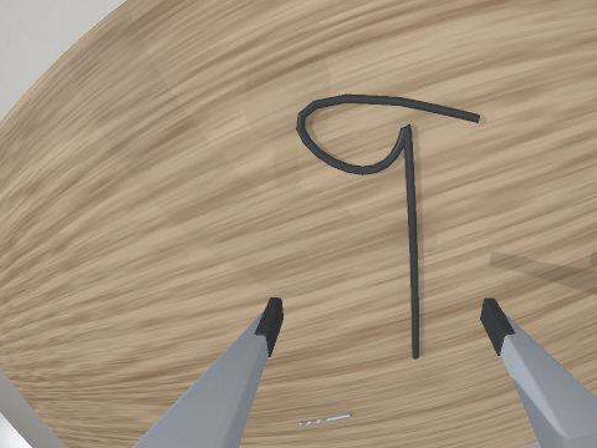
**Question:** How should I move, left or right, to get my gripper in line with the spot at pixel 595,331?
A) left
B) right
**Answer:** B

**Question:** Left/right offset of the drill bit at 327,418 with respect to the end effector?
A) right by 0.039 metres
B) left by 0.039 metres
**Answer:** B

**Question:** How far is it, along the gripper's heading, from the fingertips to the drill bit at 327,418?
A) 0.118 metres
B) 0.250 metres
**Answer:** A

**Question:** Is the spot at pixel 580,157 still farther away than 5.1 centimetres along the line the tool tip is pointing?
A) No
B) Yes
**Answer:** B

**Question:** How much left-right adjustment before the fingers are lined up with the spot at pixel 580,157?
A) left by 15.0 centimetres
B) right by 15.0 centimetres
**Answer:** B

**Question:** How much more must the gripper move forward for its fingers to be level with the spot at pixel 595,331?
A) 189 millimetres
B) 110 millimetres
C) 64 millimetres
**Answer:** B

